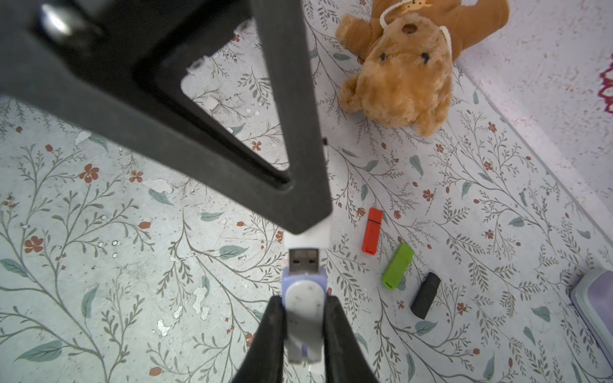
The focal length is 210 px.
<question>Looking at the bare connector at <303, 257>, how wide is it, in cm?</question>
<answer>About 1.2 cm, judging by the image.</answer>
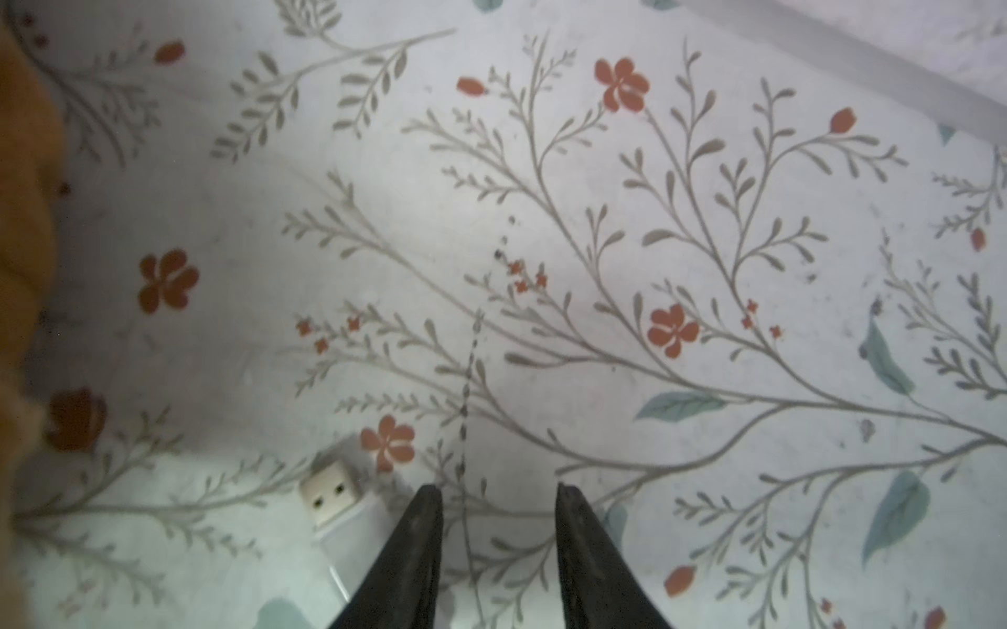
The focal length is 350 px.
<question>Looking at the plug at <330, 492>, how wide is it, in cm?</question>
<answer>About 1.4 cm, judging by the image.</answer>
